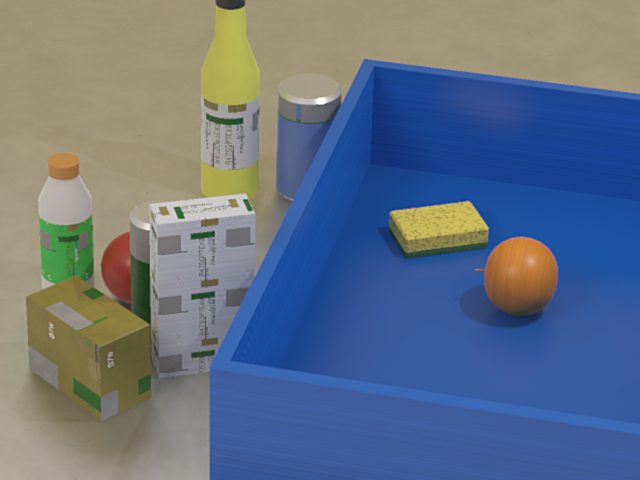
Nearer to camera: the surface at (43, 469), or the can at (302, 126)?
Looks like the surface at (43, 469).

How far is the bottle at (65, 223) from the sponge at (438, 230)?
I get 0.38 meters.

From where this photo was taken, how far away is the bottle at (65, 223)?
I'd estimate 2.14 meters.

